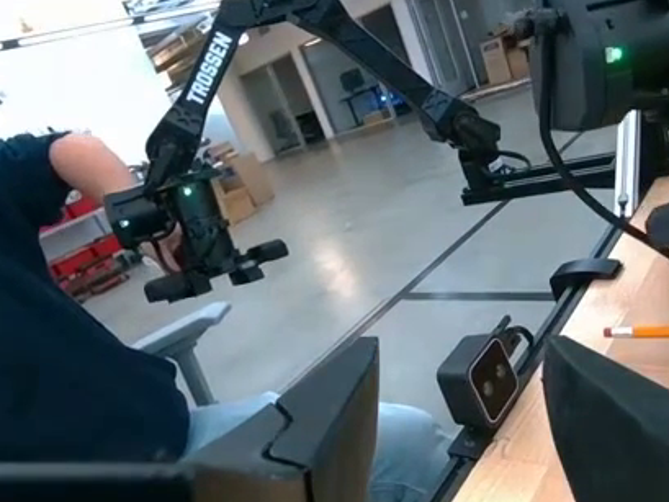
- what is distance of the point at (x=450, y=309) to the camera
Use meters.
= 2.31
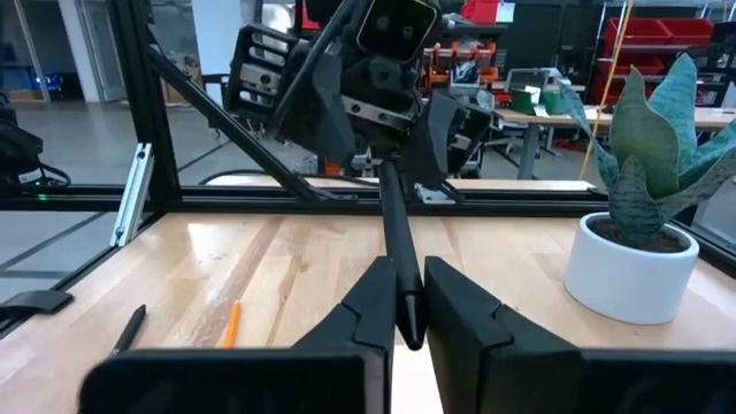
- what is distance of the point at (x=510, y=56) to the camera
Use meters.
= 4.19
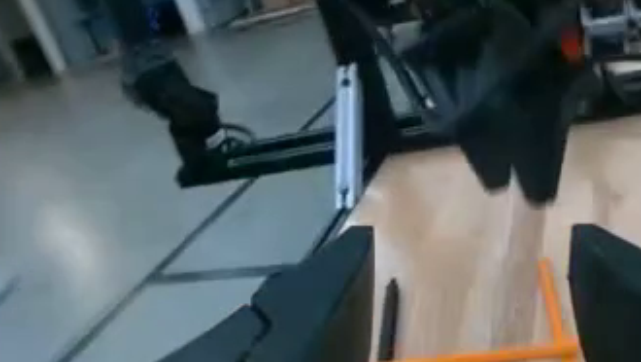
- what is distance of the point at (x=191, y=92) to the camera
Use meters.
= 0.76
